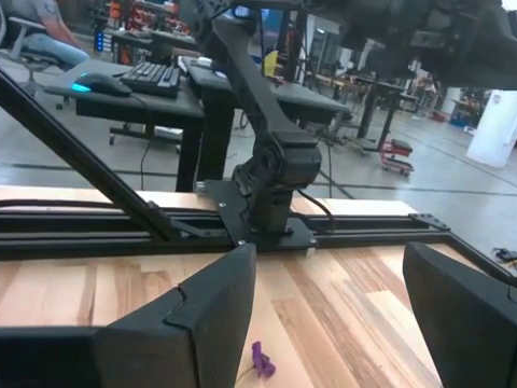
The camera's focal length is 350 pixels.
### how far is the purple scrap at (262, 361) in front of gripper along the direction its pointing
14.9cm

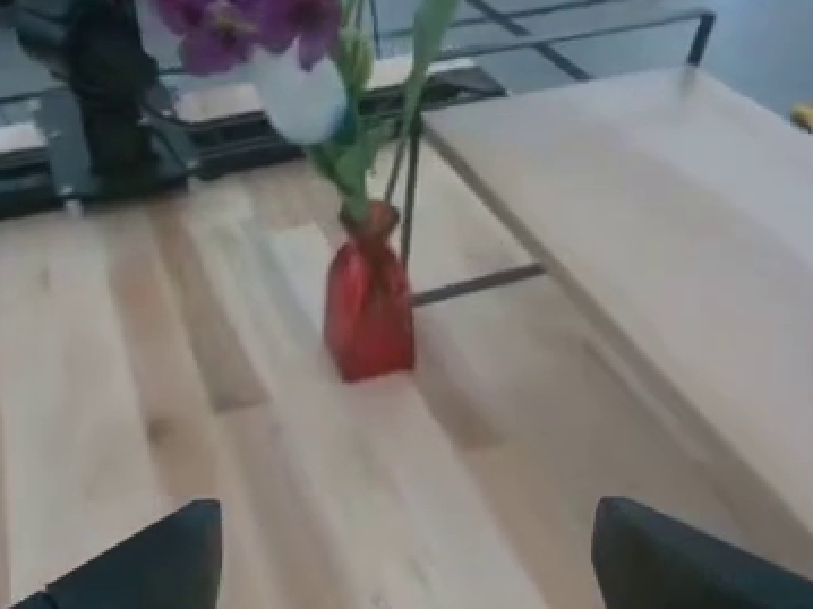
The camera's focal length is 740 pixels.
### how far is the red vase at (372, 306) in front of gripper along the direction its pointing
35.5cm

